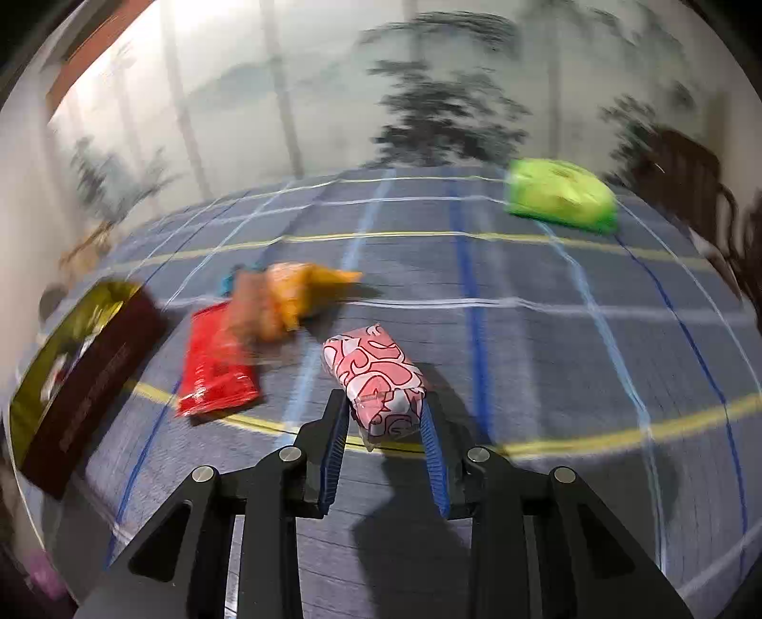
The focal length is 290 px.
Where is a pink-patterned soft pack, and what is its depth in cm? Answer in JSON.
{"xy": [385, 387], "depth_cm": 11.3}
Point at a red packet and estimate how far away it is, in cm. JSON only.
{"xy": [213, 383], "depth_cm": 16.4}
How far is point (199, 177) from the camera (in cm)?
105.6
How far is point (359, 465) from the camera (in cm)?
13.2
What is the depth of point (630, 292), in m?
0.194
